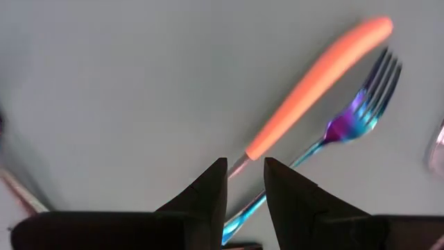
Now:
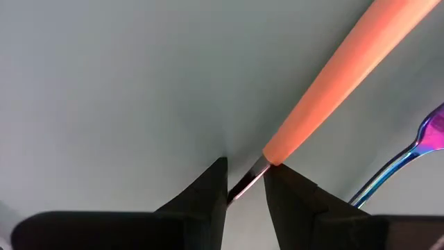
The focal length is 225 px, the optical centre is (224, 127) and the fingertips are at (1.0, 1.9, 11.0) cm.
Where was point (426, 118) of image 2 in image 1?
[333, 118]
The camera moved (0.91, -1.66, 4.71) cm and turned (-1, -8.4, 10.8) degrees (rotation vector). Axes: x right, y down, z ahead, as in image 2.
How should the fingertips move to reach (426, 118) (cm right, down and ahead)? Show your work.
In image 1: (333, 118)
Lens distortion: small
With the camera's turn undone = (333, 118) rotated by (1, 8.4, -10.8) degrees = (373, 88)
Parallax in x = 373 - 426 = -53 px
Pixels from centre = 373 - 224 = 149 px
Depth = (focal length * move right - pixels from centre * move ahead) / parallax = (225 * 0.91 - 149 * 4.71) / (-53) = (204.75 - 701.79) / (-53) = -497.04 / (-53) = 9.4 cm
Right of the camera = (x - centre x) * depth / focal length = (426 - 224) * 9.4 / 225 = 8.4 cm
Down from the camera = (y - centre y) * depth / focal length = (118 - 127) * 9.4 / 225 = -0.4 cm
From the fingertips = (right, down, depth) - fingertips = (8.4, -0.4, 9.4) - (1.0, 1.9, 11.0) = (7.4, -2.3, -1.6) cm
Would the fingertips close on that exact spot? no
